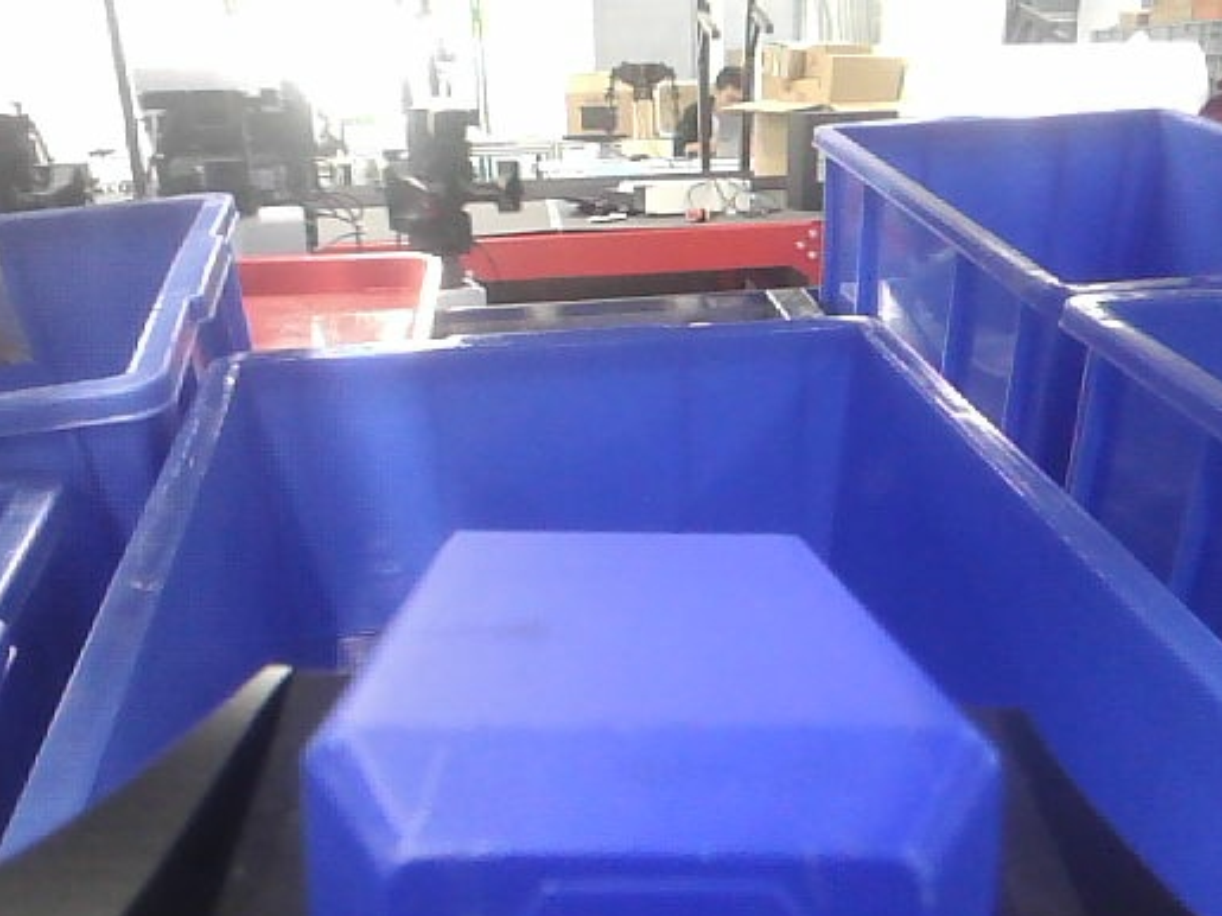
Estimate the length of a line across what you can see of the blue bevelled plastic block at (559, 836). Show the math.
Physical size ≈ 4.3 cm
Endpoints: (309, 836), (997, 836)
Apparent size = 997 - 309 = 688 px
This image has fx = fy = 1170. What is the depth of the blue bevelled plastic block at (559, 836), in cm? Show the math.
Depth = focal length · physical size / apparent size = 1170 · 4.3 / 688 = 7.3 cm
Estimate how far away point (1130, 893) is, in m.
0.086
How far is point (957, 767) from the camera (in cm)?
7.5
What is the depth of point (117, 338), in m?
0.826
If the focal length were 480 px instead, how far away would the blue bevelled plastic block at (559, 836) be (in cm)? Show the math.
Depth = focal length · physical size / apparent size = 480 · 4.3 / 688 = 3.0 cm
